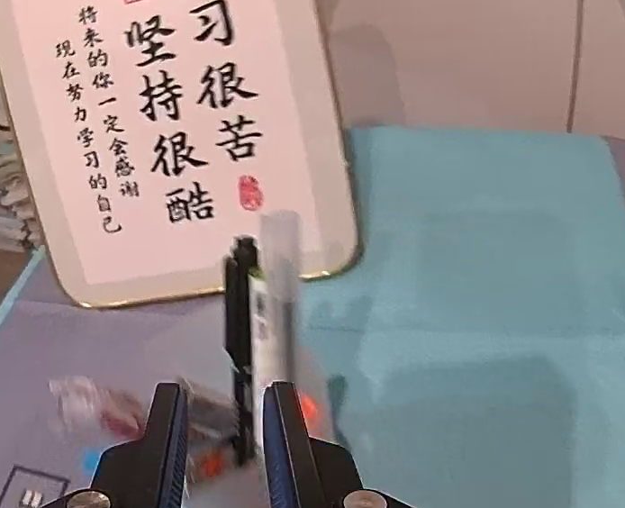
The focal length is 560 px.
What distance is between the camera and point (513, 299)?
30.2cm

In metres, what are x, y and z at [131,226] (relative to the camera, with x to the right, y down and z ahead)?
(-0.107, -0.016, 0.317)

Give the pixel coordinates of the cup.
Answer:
(230, 449)

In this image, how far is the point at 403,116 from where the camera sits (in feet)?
2.033

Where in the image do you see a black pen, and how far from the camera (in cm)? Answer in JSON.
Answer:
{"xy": [237, 306], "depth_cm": 19.1}

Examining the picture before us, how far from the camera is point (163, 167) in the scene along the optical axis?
11.99 inches

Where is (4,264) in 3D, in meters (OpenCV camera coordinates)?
(-0.726, 0.025, 1.176)

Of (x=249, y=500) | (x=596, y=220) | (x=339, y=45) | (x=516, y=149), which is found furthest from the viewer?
(x=339, y=45)

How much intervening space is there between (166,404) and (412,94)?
21.66 inches

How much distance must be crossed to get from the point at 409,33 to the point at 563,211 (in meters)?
0.290

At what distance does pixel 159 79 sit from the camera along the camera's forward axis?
0.941 ft

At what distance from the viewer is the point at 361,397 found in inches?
10.83

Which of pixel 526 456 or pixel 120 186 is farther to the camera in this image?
pixel 120 186

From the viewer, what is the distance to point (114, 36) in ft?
0.909

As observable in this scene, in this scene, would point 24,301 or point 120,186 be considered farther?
point 24,301

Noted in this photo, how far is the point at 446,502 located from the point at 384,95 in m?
0.475

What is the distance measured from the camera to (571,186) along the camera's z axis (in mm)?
356

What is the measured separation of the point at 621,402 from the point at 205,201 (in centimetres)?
25.4

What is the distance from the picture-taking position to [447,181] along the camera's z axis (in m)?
0.378
